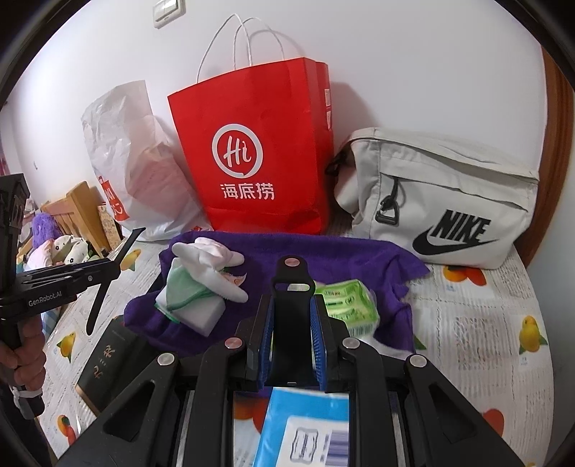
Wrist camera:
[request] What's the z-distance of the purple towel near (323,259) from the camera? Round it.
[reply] 31 cm
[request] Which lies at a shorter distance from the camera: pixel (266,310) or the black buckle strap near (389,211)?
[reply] pixel (266,310)
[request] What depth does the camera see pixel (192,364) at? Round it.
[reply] 7 cm
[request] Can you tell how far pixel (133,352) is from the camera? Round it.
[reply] 17 cm
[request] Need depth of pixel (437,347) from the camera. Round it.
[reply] 20 cm
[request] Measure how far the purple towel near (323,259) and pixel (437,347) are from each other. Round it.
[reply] 20 cm
